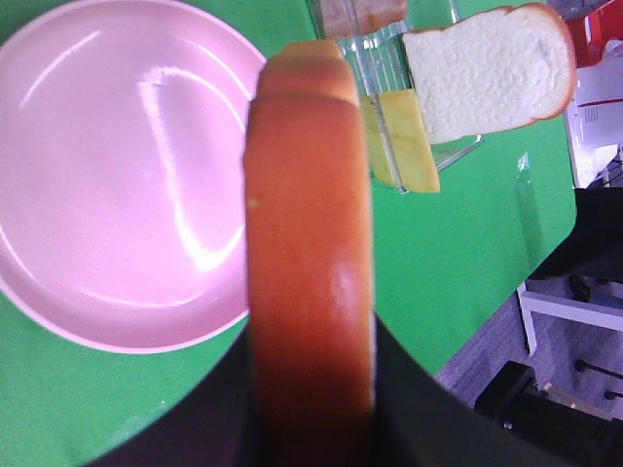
Prompt: hey which is further back, pixel x=322, y=351 or pixel x=47, y=301
Format: JSON
Response: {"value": "pixel x=47, y=301"}

Prompt: Need the closer of pixel x=438, y=204 and pixel x=54, y=453 to the camera. Format: JSON
Response: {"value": "pixel x=54, y=453"}

Prompt: distance from camera to pixel x=240, y=27? Report lengths in cm. Format: JSON
Response: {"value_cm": 34.3}

Prompt: What is the direct line distance between pixel x=381, y=180 and pixel x=523, y=245? Report lengths in cm. Format: JSON
Response: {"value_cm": 29.4}

Prompt: distance pixel x=47, y=301 and pixel x=322, y=351
Report lengths in cm. Format: JSON
Response: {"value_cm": 23.4}

Prompt: Tell me the distance between pixel x=54, y=453 and pixel x=438, y=204. Report lengths in cm. Format: JSON
Response: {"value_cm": 38.3}

Prompt: Which of pixel x=381, y=180 and pixel x=523, y=245 is the camera farther from? Format: JSON
Response: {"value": "pixel x=523, y=245"}

